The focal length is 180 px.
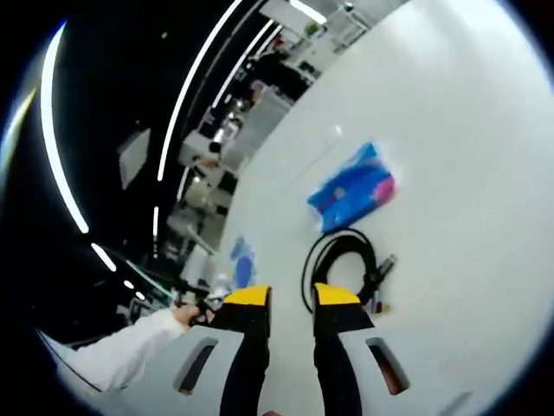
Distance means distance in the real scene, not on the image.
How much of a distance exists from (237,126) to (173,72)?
1.92m

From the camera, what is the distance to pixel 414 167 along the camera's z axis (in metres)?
0.18

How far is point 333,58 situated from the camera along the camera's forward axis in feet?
7.00

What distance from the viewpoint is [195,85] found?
10.922 feet

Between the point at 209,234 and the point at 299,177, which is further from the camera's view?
the point at 209,234

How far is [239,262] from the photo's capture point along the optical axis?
0.48 meters

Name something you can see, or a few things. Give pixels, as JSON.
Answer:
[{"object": "white table", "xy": [450, 130]}]

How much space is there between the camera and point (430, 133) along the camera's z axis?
0.556 feet

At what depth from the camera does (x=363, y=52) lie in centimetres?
44.1

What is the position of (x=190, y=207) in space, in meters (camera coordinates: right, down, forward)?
(-2.475, 0.136, 4.233)

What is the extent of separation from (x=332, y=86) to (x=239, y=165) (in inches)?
89.64

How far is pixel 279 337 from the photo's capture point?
0.771ft

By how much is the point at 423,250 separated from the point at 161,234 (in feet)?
17.07

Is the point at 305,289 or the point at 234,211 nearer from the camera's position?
the point at 305,289

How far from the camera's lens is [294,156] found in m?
0.51

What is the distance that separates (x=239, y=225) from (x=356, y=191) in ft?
1.75

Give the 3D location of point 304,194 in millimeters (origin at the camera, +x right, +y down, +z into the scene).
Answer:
(34, -16, 374)

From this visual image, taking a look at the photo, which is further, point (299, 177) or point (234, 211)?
point (234, 211)
